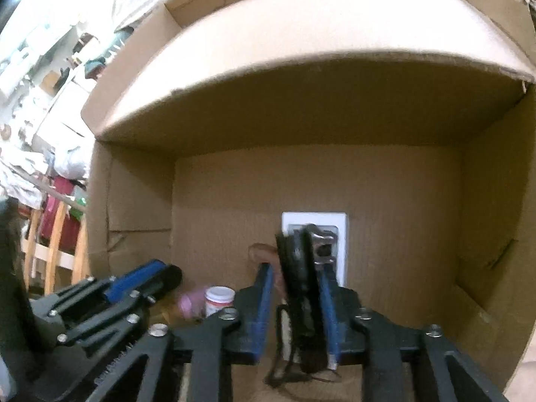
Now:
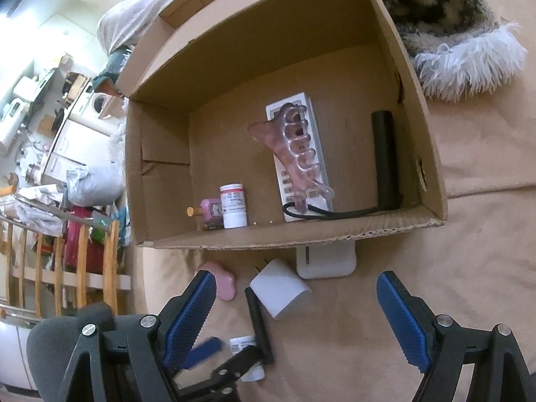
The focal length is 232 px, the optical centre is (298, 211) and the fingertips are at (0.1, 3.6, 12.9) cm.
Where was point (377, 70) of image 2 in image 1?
[452, 190]
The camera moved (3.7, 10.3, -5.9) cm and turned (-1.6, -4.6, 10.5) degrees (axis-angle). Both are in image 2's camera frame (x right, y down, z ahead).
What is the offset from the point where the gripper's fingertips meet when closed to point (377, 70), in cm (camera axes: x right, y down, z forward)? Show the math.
In image 1: (452, 190)
Lens distortion: noticeable, but triangulation still works here
With the camera's turn undone = (452, 190) rotated by (1.6, 4.6, -10.5) degrees = (474, 151)
Parallax in x = 474 − 377 = 97 px
Pixels from centre = 474 − 298 = 176 px
Depth = (focal length × move right − pixels from centre × move ahead) ÷ parallax = (232 × 3.7 − 176 × (-5.9)) ÷ 97 = (858.4 − (-1038.4)) ÷ 97 = 1896.8 ÷ 97 = 19.6 cm
Right of the camera ≈ 8.1 cm
Down from the camera ≈ -14.6 cm
From the fingertips = (right, down, depth) − fingertips = (8.1, -14.6, 19.6) − (0.1, 3.6, 12.9) = (8.0, -18.2, 6.7) cm
Would closing now pinch that exact spot? no
